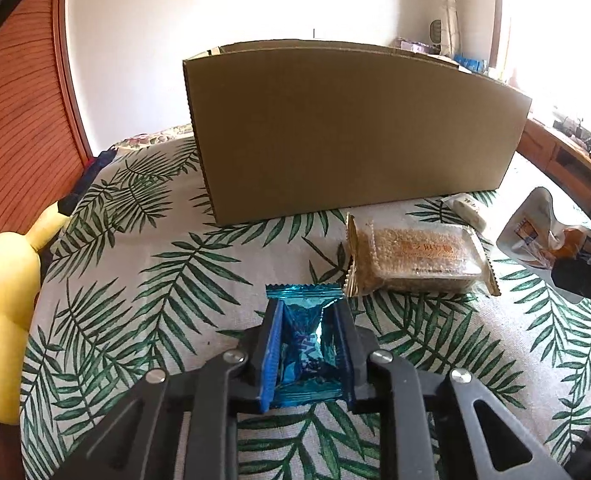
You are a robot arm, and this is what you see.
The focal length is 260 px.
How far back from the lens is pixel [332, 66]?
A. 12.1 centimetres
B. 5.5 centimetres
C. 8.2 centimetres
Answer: A.
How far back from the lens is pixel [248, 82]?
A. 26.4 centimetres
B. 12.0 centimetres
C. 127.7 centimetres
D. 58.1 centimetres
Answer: B.
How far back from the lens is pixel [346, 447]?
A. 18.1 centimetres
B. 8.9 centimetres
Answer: B.
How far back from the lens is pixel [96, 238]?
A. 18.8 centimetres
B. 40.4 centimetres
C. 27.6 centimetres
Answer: A.
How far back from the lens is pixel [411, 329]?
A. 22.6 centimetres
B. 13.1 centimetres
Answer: B.
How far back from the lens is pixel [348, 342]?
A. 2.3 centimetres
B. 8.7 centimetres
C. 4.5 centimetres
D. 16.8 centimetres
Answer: B.
